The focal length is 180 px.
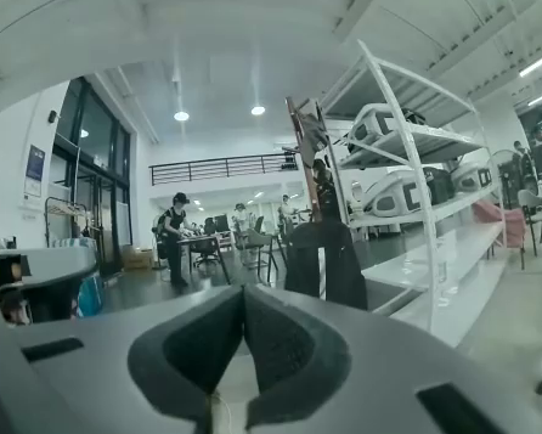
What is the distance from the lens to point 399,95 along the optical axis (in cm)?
109.0

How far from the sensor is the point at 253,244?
106.72 inches

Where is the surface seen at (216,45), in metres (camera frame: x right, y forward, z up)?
(-0.407, 1.106, 1.434)

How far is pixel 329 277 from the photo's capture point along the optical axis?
68.0cm

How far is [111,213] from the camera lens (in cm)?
348.8

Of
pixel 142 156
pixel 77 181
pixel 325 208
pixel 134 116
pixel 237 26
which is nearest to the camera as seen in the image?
pixel 237 26

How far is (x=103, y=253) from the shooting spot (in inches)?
118.22

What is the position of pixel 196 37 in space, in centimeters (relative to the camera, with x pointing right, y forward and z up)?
(-55.1, 97.8, 143.7)

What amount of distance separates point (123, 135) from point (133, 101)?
46.63 inches

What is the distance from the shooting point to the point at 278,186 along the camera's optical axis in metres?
6.243

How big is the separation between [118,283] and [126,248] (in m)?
1.692

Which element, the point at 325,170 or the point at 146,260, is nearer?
the point at 325,170

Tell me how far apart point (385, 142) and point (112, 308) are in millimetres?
3024

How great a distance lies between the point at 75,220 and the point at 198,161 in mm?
4200

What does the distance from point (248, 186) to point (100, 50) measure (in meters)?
5.314

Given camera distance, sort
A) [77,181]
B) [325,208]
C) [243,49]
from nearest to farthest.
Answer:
[243,49] → [325,208] → [77,181]

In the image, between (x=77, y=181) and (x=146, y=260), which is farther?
(x=146, y=260)

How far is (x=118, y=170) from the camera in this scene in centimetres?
389.2

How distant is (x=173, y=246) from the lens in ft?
8.408

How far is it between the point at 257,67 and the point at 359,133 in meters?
4.396

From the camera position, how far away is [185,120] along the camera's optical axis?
510.7cm

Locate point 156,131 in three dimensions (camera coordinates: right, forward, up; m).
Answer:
(-3.889, 5.081, 2.886)

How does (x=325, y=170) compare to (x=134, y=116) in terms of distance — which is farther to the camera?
(x=134, y=116)
